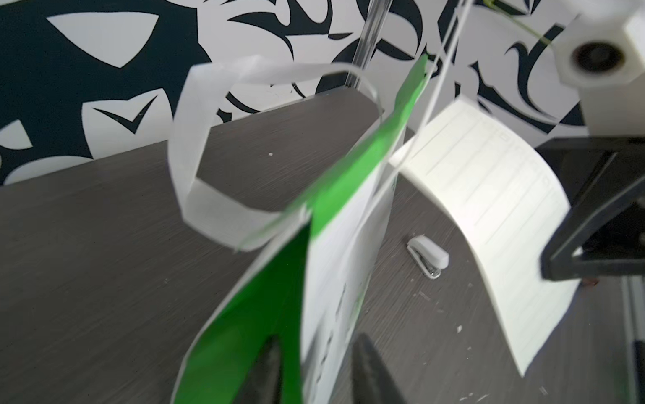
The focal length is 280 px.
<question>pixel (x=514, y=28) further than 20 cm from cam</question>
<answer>Yes.</answer>
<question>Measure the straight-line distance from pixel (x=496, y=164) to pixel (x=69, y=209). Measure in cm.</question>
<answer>43.3 cm.</answer>
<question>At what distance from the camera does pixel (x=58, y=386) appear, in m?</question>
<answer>0.234 m.</answer>
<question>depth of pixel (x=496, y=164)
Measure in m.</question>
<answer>0.139 m.</answer>
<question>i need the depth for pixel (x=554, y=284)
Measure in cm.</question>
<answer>16.0 cm.</answer>
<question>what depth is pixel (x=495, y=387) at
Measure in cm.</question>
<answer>35.7 cm.</answer>
